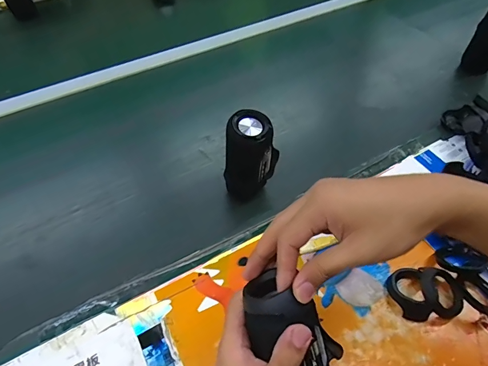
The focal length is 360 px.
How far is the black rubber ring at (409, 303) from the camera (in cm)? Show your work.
Edge pixels: (401, 268), (418, 322)
True size ≈ 7.2 cm
Size in pixels = √((418 - 401)² + (322 - 268)²) = 57 px
Depth = focal length · true size / size in pixels = 360 · 7.2 / 57 = 45.5 cm
